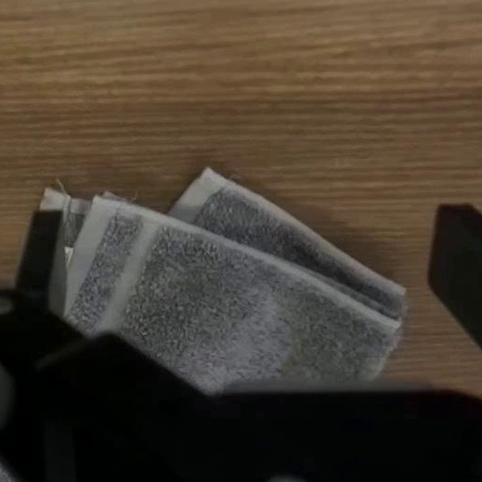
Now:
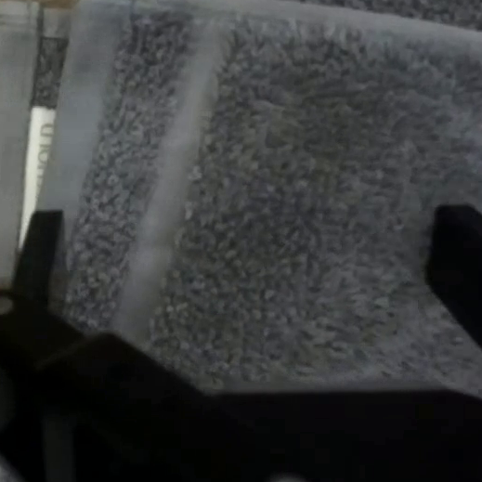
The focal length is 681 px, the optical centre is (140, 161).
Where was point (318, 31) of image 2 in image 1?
[198, 241]
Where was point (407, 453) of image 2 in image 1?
on the gripper
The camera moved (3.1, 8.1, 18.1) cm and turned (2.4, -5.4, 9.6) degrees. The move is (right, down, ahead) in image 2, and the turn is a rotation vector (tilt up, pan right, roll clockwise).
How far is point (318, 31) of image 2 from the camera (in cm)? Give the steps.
In image 1: (198, 241)
Lens distortion: small
Without the rotation = (198, 241) rotated by (-2.4, 5.4, -9.6) degrees = (279, 255)
Shift in y = 255 - 31 = 224 px
Pixels from centre = 255 - 161 = 94 px
Depth = (focal length × move down - pixels from centre × move ahead) / shift = (681 × 8.1 - 94 × 18.1) / 224 = (5516.1 - 1701.4) / 224 = 3814.7 / 224 = 17.0 cm
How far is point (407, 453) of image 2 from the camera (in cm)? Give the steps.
In image 1: it moves with the camera, so can't triangulate
Depth ≈ 8.4 cm
